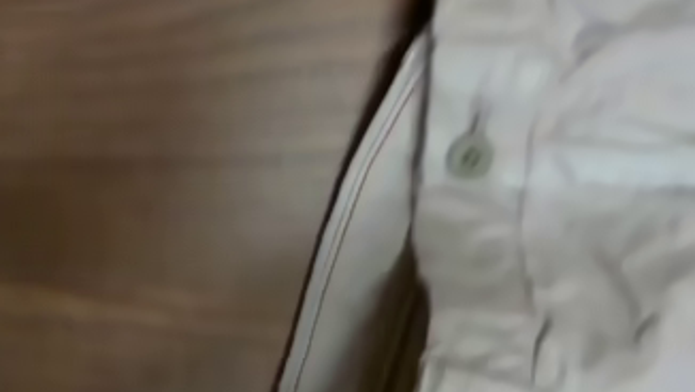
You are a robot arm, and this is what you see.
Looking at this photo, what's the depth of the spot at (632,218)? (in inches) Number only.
10.0
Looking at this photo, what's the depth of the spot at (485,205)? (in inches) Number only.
9.8
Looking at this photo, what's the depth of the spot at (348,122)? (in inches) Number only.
10.1
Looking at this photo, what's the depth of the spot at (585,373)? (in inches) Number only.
8.9
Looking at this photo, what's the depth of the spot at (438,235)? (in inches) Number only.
9.8
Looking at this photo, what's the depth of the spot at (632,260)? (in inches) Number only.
9.8
